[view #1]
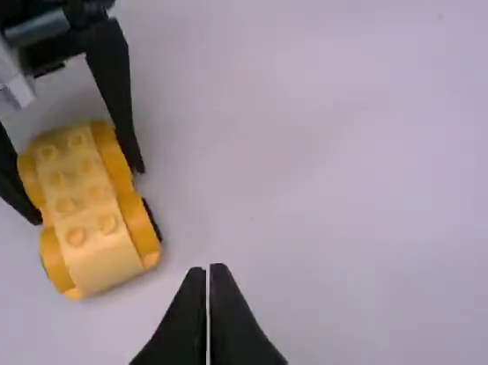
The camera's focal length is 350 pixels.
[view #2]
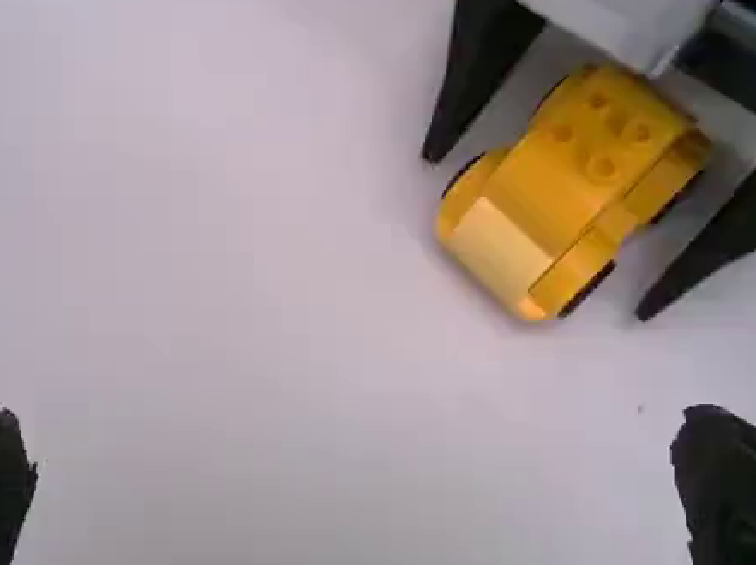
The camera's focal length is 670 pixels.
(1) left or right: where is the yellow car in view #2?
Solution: right
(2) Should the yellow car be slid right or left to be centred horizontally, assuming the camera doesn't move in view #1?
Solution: right
